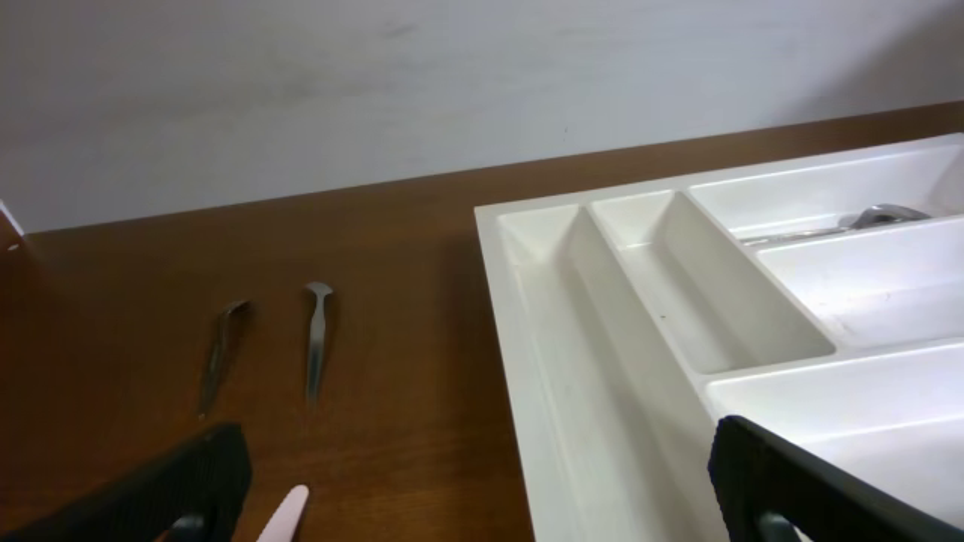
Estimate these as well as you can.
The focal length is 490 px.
The straight-line distance between the gripper tips and the metal utensil located at column 320, row 288 is 14.3 in.
